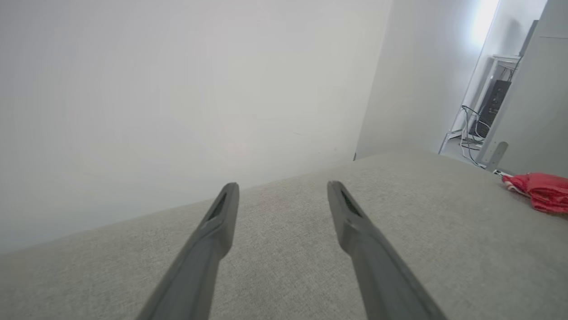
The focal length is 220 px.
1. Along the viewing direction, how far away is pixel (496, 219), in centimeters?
30.1 cm
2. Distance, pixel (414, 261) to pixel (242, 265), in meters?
0.169 m
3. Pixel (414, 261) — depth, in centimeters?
22.3 cm
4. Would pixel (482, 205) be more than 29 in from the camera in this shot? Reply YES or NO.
NO
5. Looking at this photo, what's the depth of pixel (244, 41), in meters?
0.371 m
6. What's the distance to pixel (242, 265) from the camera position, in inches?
8.3 in
